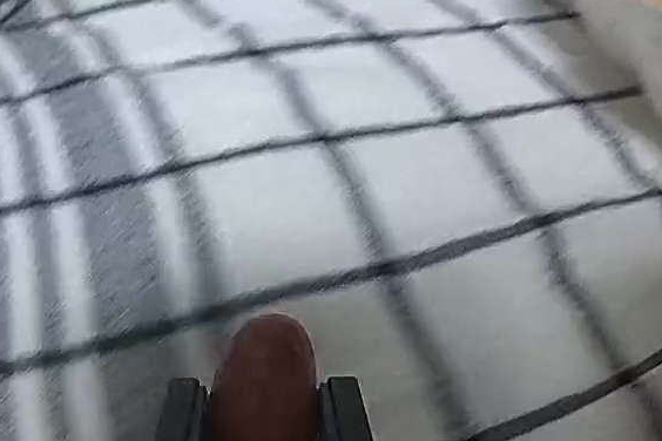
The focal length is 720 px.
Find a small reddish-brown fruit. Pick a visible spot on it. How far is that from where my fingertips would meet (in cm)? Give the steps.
Where the fingertips would meet: at (258, 404), depth ≈ 13.1 cm
Small reddish-brown fruit: at (265, 405), depth ≈ 11.3 cm
Forward = object depth - fingertip depth = 11.3 - 13.1 = -1.8 cm
Right of the fingertips ≈ 0.1 cm
Down from the fingertips ≈ -0.4 cm
Straight-line distance = √(forward² + right² + down²) = √((-1.8)² + 0.1² + (-0.4)²) = 1.8 cm
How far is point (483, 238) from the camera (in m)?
0.23
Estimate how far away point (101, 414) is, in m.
0.18
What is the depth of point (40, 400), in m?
0.19
